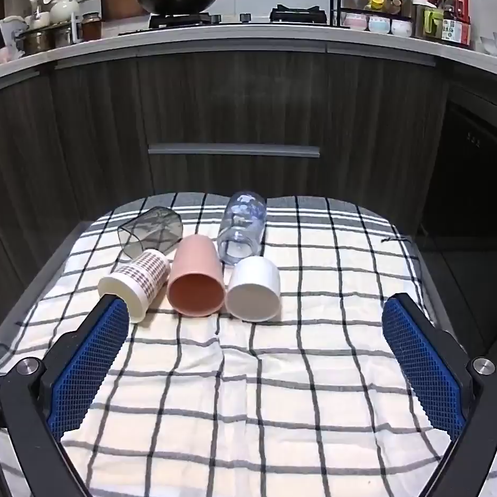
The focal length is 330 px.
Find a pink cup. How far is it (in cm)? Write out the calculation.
Pixel: (195, 282)
Edge pixels: (169, 275), (222, 275)
Size in pixels = 222 - 169 = 53 px
True size: about 6.5 cm
Depth = focal length * true size / size in pixels = 330 * 6.5 / 53 = 40.5 cm
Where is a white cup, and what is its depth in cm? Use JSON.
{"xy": [254, 282], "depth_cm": 37.7}
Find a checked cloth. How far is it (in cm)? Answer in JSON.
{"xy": [290, 422], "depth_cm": 28.2}
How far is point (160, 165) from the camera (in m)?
1.140
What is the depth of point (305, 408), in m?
0.296
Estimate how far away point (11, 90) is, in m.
0.802
